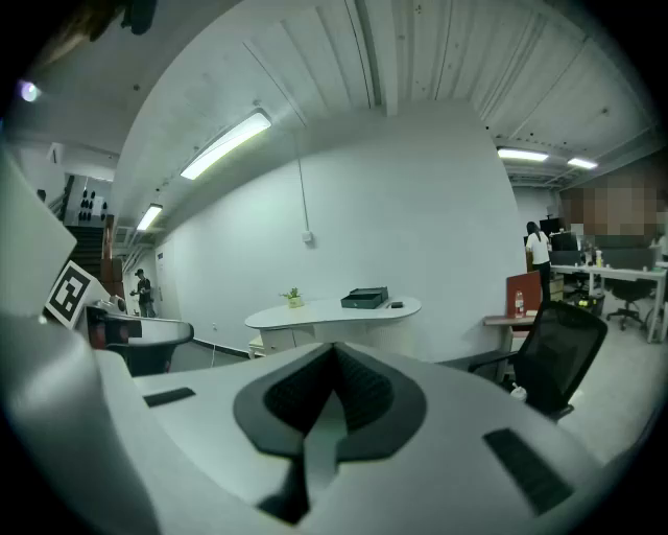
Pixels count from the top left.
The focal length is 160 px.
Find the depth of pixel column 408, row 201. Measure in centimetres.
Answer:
117.2cm or so.
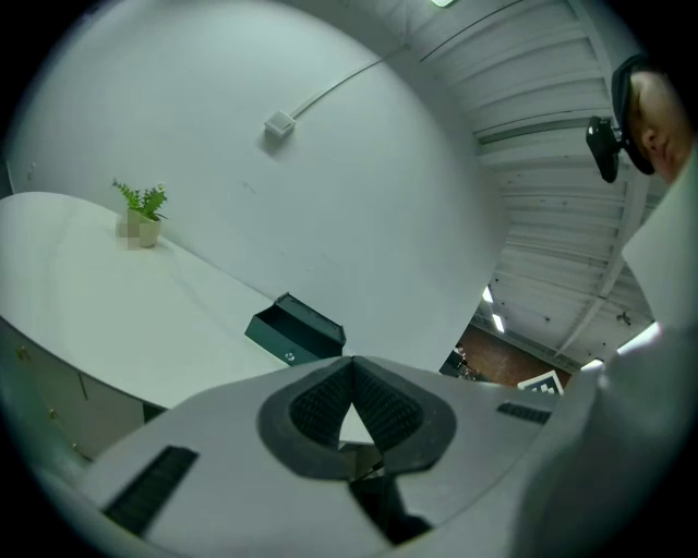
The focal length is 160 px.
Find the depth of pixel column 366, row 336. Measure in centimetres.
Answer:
88.4cm or so.
